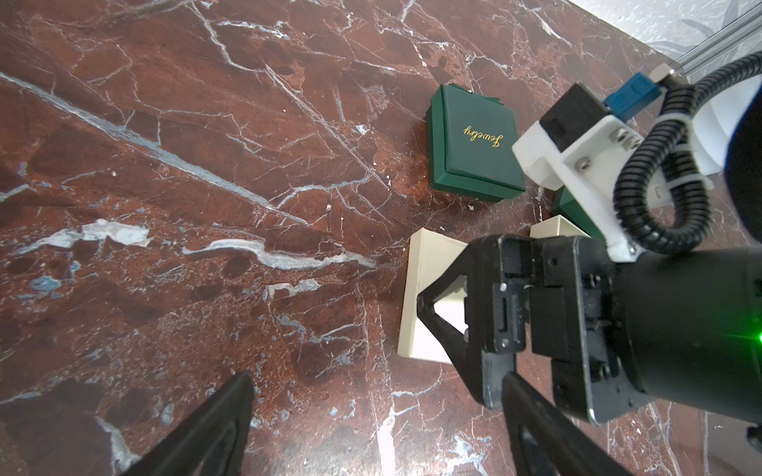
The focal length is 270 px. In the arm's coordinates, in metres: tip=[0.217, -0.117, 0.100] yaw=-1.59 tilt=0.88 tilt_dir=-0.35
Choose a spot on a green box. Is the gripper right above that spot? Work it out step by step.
Green box: at (474, 152)
Going straight down, the gripper lands at: (327, 366)
Error right in the picture ≈ 0.108 m
Error up in the picture ≈ 0.157 m
Picture right, in the arm's axes = (cos(yaw), sin(yaw)) = (cos(-1.59), sin(-1.59)) = (-0.019, -1.000)
Picture up, in the arm's axes = (-sin(yaw), cos(yaw)) = (1.000, -0.019)
Move = error right × picture right + error up × picture up = 0.108 × (-0.019, -1.000) + 0.157 × (1.000, -0.019) = (0.155, -0.111) m
Target = tip + move = (0.217, -0.117) + (0.155, -0.111) = (0.372, -0.228) m
Length of the move = √(0.155² + (-0.111)²) = 0.191 m
Lined up (within 0.02 m)? 0.191 ≥ 0.02, so no
